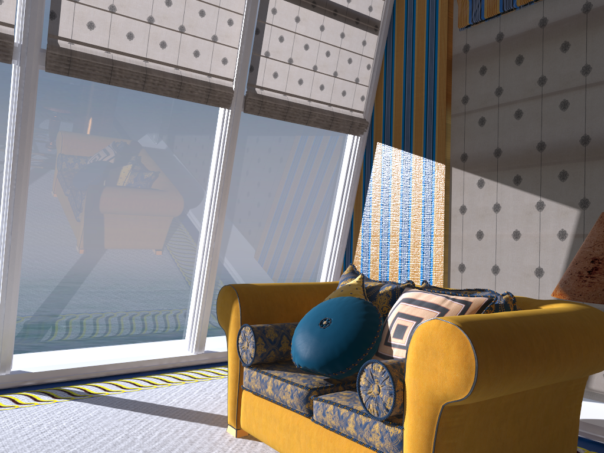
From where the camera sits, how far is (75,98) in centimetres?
2431

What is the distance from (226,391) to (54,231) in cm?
2256

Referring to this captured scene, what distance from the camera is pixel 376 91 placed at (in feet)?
16.7

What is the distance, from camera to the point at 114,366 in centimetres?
414

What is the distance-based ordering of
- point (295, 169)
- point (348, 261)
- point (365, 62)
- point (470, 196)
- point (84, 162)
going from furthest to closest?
point (295, 169), point (84, 162), point (348, 261), point (365, 62), point (470, 196)

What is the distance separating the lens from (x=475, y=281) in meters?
4.15

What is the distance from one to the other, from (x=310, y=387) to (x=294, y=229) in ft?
89.8

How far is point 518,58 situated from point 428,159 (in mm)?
1059

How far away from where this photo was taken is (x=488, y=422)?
1857mm

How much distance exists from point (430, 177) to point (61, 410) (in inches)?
129

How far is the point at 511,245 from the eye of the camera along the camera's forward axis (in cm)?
391

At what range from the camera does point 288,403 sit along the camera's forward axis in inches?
95.2

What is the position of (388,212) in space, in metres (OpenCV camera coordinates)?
(0.70, -0.18, 4.89)

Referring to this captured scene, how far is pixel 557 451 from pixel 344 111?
3520mm

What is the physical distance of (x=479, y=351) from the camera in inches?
63.8

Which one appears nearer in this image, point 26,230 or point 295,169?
point 26,230

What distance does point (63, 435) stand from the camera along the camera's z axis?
9.15 feet

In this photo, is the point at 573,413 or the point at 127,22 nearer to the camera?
the point at 573,413

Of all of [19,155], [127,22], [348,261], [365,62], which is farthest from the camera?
[348,261]

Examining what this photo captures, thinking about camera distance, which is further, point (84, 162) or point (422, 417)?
point (84, 162)

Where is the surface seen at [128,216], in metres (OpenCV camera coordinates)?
(-9.00, -0.77, 25.45)

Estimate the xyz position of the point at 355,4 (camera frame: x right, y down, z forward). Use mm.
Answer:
(385, -2058, 4729)

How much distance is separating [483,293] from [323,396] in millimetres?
853
